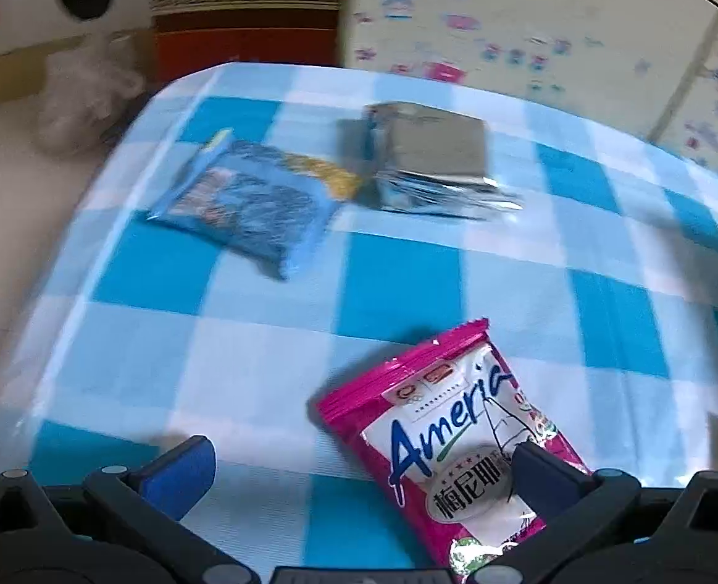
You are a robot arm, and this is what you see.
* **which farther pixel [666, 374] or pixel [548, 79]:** Pixel [548, 79]
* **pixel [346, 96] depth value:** 28.4 cm
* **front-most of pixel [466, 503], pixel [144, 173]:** Pixel [466, 503]
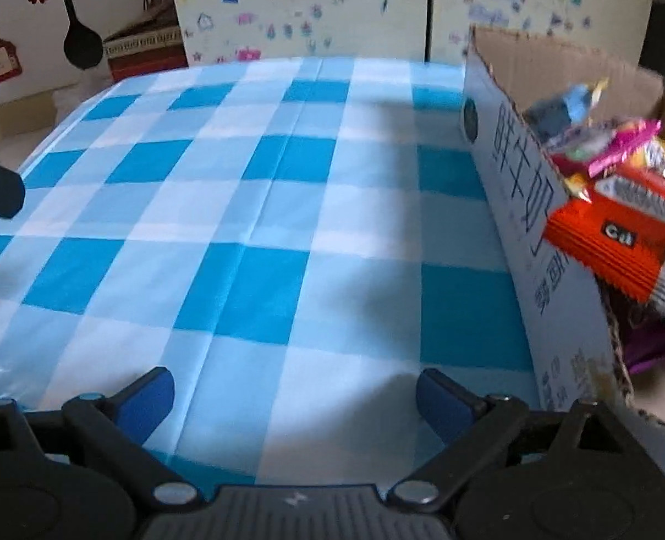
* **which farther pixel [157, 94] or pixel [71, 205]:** Pixel [157, 94]
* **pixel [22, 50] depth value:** 77.4 cm
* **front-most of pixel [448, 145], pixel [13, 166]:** Pixel [448, 145]
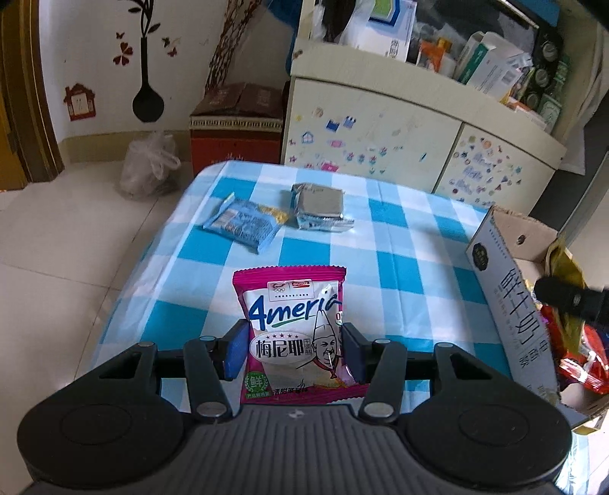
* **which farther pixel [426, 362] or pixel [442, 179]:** Pixel [442, 179]
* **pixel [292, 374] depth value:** 13.5 cm
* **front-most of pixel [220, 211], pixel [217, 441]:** Pixel [217, 441]
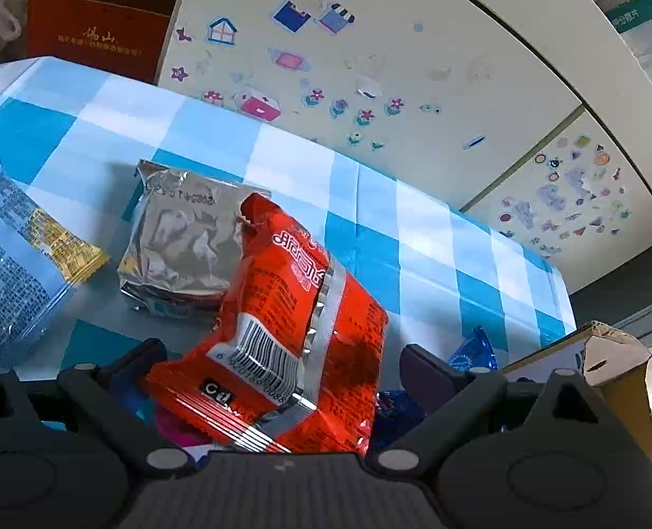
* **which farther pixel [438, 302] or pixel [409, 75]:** Pixel [438, 302]
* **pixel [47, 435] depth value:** 5.6 cm
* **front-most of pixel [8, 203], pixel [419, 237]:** Pixel [8, 203]
